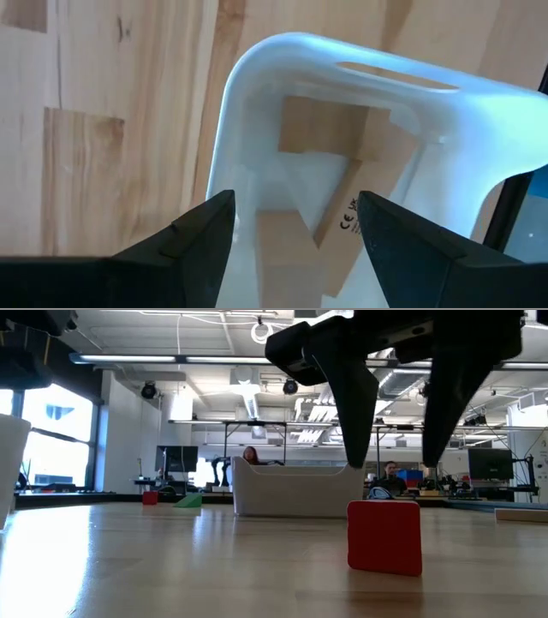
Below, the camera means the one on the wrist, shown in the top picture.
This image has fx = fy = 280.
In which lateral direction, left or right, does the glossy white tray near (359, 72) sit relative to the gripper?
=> right
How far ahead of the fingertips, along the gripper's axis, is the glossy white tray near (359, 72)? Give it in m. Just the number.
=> 0.082
